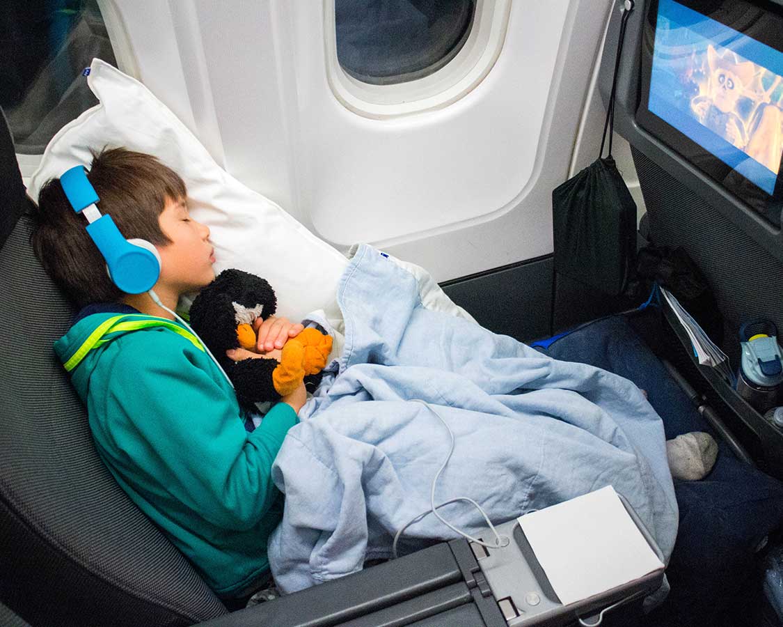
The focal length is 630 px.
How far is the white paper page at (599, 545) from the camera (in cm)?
88.3
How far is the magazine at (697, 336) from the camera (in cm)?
138.7
